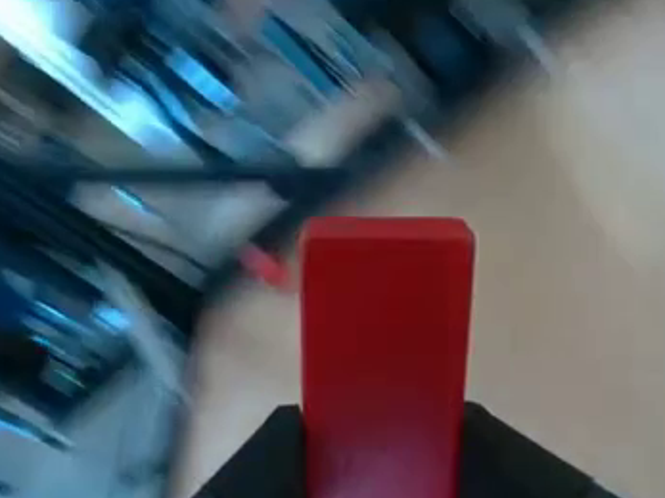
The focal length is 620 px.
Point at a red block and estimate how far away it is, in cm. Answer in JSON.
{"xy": [388, 265], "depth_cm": 8.4}
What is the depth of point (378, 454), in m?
0.09
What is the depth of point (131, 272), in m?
0.62
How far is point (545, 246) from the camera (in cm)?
35.2
